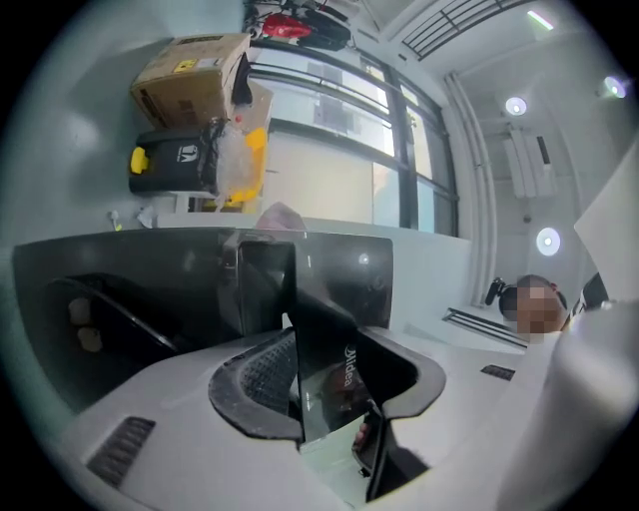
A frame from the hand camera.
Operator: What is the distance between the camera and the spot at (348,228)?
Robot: about 1.23 m
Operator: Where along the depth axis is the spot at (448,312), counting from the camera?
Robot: about 2.15 m
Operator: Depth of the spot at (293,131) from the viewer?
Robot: about 1.29 m
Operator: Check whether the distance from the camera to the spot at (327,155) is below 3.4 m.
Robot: yes
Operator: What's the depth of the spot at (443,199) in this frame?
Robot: about 2.55 m
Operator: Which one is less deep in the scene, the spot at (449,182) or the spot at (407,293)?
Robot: the spot at (407,293)
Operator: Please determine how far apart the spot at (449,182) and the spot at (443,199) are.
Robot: about 0.60 m
